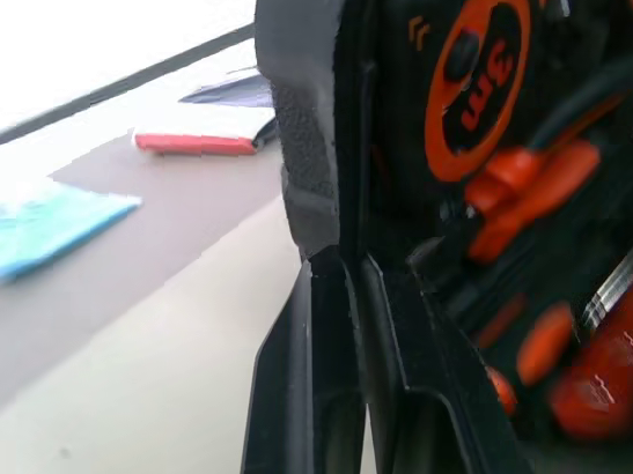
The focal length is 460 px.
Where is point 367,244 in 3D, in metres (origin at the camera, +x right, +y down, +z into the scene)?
(0.010, 0.001, 0.091)

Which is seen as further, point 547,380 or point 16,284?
point 16,284

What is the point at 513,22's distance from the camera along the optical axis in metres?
0.10

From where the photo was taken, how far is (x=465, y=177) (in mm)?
127

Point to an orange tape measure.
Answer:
(481, 75)

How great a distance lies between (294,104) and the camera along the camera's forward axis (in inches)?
3.56

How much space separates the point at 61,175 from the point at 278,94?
1.618 ft

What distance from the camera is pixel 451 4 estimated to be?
81 millimetres

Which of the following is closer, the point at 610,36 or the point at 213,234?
the point at 610,36

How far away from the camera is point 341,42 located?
0.235ft

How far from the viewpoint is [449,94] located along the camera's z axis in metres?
0.10

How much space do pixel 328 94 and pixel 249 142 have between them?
0.35 m

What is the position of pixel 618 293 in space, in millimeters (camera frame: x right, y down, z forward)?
(99, 18, 149)

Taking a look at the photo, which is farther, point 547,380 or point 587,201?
point 587,201

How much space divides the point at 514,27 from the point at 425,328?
0.261ft

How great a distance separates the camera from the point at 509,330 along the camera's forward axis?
0.465ft

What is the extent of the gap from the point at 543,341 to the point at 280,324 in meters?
0.10

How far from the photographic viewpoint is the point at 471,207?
0.14m
